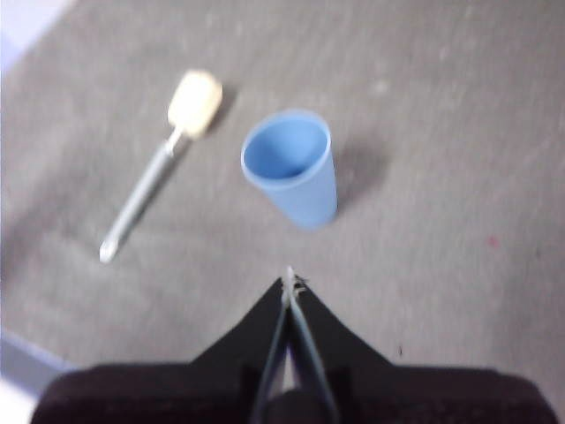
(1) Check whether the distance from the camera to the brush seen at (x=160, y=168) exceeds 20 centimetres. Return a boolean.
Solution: True
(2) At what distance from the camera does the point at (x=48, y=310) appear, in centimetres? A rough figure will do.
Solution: 46 centimetres.
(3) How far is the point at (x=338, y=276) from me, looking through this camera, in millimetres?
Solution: 389 millimetres.
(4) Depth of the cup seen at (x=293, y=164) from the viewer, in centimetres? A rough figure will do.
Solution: 40 centimetres.
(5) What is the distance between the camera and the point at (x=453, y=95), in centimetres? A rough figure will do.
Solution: 46 centimetres.
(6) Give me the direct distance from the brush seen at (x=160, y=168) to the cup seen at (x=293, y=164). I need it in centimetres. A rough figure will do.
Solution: 21 centimetres.
